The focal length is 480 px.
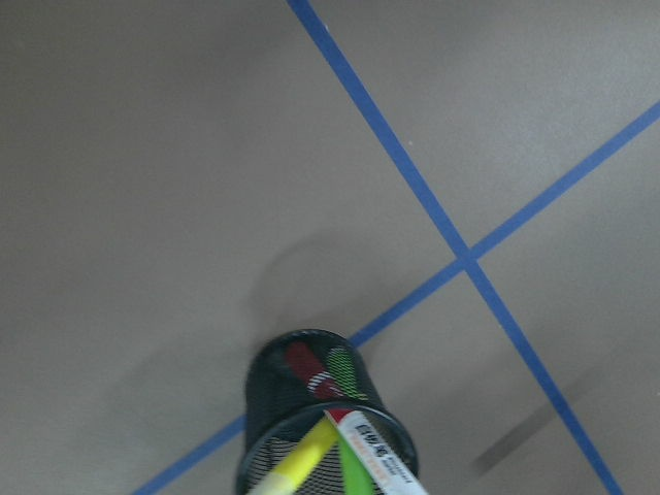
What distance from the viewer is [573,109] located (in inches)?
12.27

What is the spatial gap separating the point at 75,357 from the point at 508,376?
0.292 meters

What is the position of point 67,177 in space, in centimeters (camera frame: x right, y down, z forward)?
(-15.0, -4.1, 27.2)

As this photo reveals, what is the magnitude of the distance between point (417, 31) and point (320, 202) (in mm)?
117

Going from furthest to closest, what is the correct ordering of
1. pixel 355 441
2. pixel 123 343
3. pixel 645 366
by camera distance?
pixel 645 366 → pixel 123 343 → pixel 355 441

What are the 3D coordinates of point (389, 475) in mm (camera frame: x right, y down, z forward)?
(26, 100, 211)

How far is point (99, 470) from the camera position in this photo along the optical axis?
312mm

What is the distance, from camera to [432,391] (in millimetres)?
339

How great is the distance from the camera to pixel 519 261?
0.329 meters

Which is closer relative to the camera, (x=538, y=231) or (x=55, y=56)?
(x=55, y=56)

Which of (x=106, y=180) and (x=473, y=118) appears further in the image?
(x=473, y=118)

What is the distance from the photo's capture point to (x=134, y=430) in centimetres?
31.0

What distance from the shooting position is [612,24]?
30.4 cm

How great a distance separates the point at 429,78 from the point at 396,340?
0.171 m

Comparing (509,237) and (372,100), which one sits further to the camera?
(509,237)

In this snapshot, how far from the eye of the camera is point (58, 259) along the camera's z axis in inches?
11.06

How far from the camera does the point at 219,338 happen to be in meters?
0.307

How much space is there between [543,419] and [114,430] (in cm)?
30.4

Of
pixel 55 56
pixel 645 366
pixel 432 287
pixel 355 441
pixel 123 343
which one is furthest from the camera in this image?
pixel 645 366

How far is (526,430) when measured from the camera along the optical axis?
1.178ft

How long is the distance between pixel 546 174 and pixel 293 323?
0.637ft

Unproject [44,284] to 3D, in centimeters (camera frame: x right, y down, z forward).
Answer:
(-16.9, 2.1, 28.3)

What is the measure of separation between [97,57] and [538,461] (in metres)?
0.408
